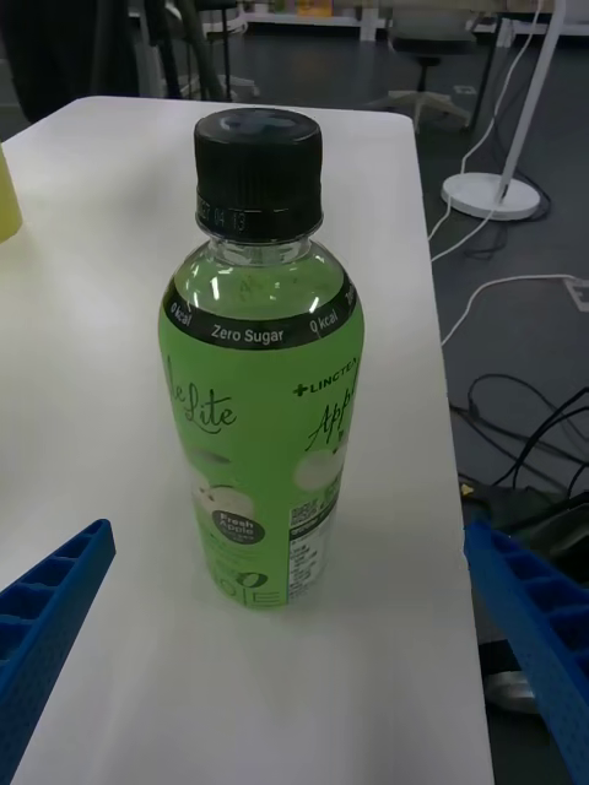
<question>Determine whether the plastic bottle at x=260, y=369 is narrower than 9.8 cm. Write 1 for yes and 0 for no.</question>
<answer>1</answer>
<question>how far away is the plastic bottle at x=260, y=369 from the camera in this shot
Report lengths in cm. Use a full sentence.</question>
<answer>The plastic bottle at x=260, y=369 has a depth from the camera of 12.5 cm.</answer>
